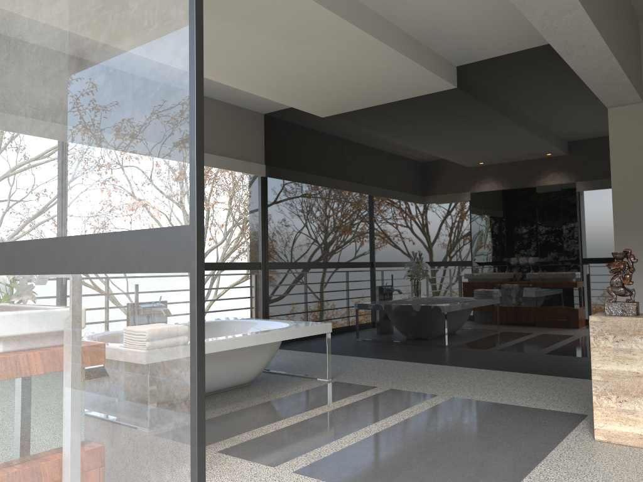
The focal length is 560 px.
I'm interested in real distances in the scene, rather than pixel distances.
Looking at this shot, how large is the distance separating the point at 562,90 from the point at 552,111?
0.20 meters

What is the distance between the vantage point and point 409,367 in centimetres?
550

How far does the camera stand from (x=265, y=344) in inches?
181

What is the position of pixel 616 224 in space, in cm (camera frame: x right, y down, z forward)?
(248, -9, 469)

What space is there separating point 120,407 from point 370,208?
453 cm

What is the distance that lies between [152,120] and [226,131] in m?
3.40

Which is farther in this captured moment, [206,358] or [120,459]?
[206,358]

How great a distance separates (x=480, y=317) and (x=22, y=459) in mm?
4091

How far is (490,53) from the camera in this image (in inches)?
208

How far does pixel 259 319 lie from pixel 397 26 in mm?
2946

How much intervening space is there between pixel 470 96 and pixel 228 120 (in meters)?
2.85

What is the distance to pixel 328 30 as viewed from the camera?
4.20 metres

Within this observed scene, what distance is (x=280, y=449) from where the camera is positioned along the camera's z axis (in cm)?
308

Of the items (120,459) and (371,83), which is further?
(371,83)

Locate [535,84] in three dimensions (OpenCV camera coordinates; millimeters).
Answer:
(1971, -1393, 5133)

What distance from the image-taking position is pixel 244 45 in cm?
445

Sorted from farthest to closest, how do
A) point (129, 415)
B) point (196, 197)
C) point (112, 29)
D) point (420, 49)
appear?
1. point (420, 49)
2. point (112, 29)
3. point (129, 415)
4. point (196, 197)

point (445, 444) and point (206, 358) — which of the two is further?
point (206, 358)

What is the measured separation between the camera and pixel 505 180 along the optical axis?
5.27 meters

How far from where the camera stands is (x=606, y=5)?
135 inches

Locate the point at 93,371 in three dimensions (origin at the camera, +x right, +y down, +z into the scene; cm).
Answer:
(-77, 46, 188)

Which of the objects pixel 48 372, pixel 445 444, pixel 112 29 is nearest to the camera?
pixel 48 372

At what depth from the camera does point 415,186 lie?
584 cm
